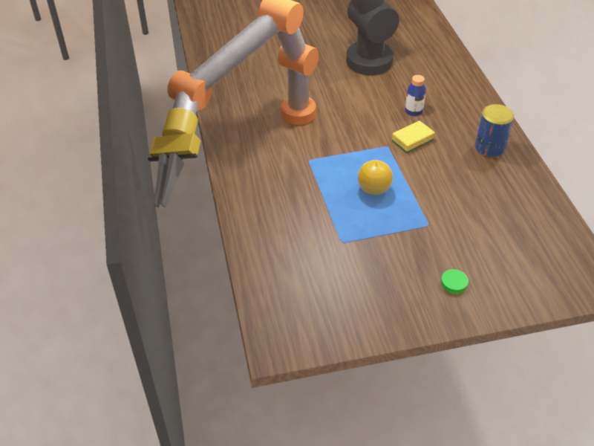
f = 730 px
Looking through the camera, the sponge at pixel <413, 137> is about 1.8m away.
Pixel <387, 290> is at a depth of 1.5m.
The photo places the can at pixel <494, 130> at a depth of 1.7m.
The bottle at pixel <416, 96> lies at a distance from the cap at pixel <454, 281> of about 0.6m.
